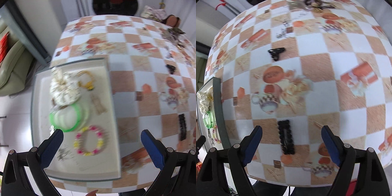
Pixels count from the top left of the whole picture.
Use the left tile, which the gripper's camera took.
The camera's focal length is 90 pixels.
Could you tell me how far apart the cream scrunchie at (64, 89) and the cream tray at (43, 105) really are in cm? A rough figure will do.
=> 10 cm or so.
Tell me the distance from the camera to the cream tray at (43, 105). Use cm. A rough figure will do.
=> It's roughly 23 cm from the lens.
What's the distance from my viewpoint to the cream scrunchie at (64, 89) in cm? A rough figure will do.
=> The cream scrunchie at (64, 89) sits about 20 cm away.
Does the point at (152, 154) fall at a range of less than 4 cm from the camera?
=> No.
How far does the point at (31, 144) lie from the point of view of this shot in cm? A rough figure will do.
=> Somewhere near 73 cm.
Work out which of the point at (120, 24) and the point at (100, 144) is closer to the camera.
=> Should be the point at (100, 144).
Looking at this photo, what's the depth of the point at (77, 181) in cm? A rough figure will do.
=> Roughly 14 cm from the viewpoint.
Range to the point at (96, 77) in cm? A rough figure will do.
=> Looks like 24 cm.
